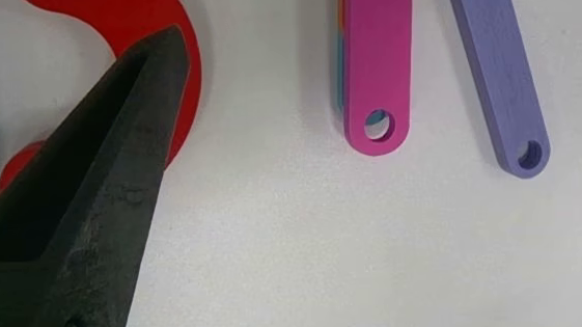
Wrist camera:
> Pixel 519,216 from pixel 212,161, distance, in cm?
11.0 centimetres
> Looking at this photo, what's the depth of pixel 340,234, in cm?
21.1 centimetres
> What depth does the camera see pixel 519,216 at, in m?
0.231 metres
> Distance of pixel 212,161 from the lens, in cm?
19.3 centimetres
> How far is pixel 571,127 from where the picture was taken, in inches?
9.0 inches
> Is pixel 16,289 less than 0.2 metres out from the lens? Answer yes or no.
Yes
